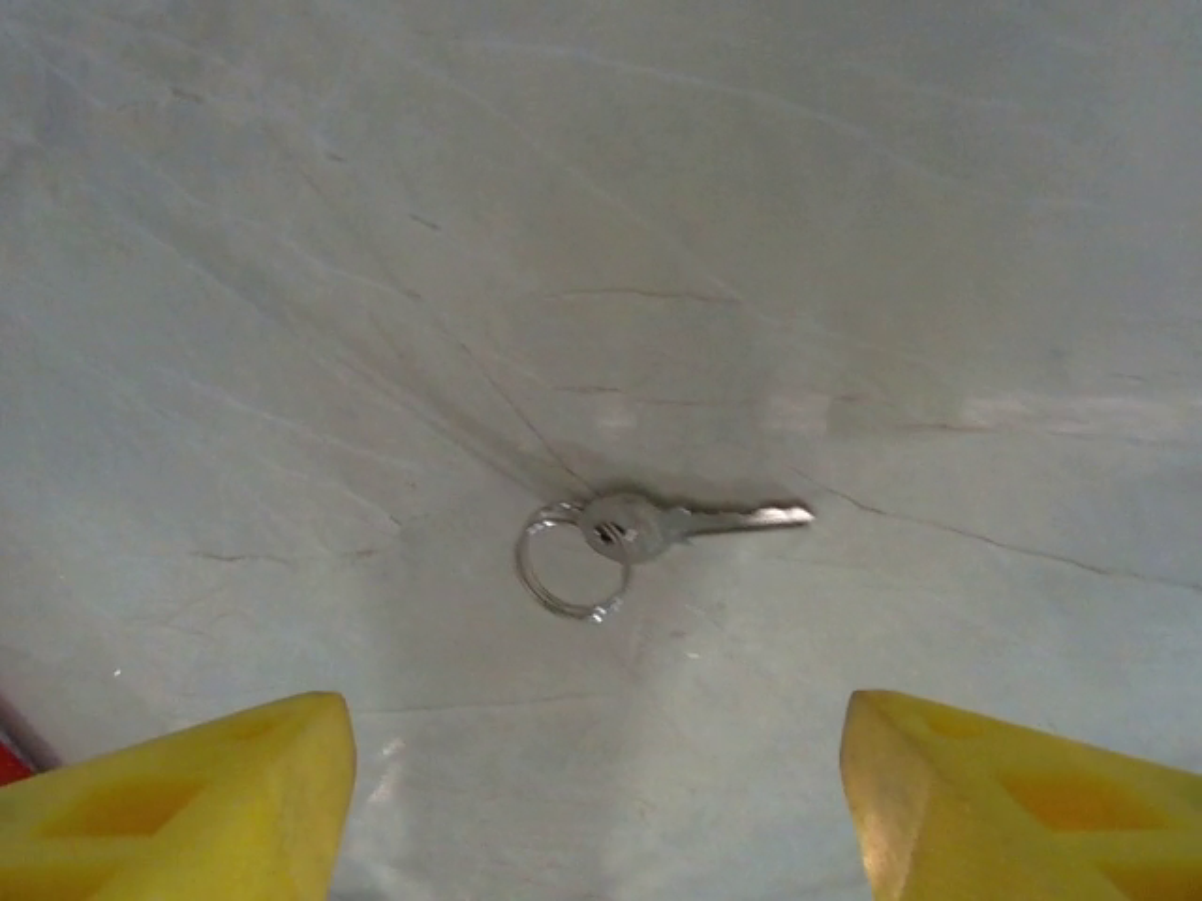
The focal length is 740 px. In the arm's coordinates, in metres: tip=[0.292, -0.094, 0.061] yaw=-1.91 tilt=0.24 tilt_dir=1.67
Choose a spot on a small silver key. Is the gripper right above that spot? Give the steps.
Small silver key: at (699, 522)
Going straight down, the gripper lands at: (651, 516)
Error right in the picture ≈ 0.009 m
Error up in the picture ≈ 0.000 m
Picture right, in the arm's axes = (cos(yaw), sin(yaw)) = (cos(-1.91), sin(-1.91)) = (-0.333, -0.943)
Picture up, in the arm's axes = (-sin(yaw), cos(yaw)) = (0.943, -0.333)
Move = error right · picture right + error up · picture up = 0.009 · (-0.333, -0.943) + 0.000 · (0.943, -0.333) = (-0.003, -0.008) m
New position = tip + move = (0.292, -0.094) + (-0.003, -0.008) = (0.289, -0.102) m
Distance to move = √((-0.003)² + (-0.008)²) = 0.009 m
Lined up (within 0.02 m)? 0.009 < 0.02, so yes
